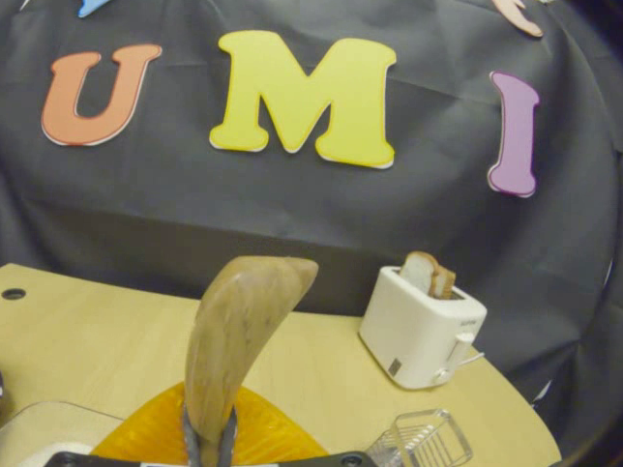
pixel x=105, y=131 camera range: 583 mm
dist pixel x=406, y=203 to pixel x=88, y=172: 691 mm
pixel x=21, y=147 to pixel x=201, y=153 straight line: 522 mm
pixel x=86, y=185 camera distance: 592 mm
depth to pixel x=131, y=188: 600 mm
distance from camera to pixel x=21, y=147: 553 mm
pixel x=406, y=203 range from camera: 610 mm
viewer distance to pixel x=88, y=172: 590 mm
